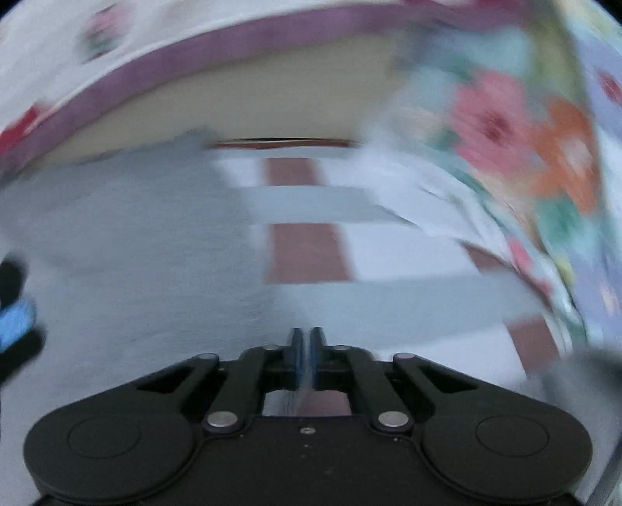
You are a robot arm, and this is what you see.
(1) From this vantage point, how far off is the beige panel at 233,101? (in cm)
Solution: 32.0 centimetres
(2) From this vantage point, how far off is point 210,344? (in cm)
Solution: 18.7 centimetres
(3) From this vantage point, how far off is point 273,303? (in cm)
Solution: 21.6 centimetres
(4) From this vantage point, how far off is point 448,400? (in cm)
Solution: 6.1 centimetres
